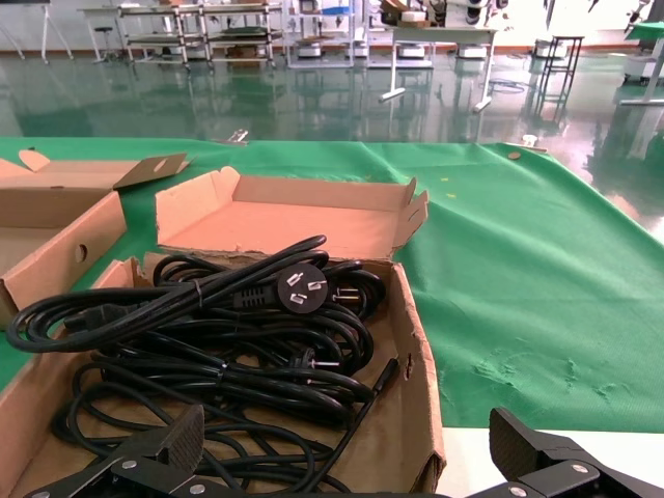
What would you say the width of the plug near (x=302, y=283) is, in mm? About 37 millimeters.
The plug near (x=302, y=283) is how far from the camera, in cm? About 30.0 centimeters from the camera.
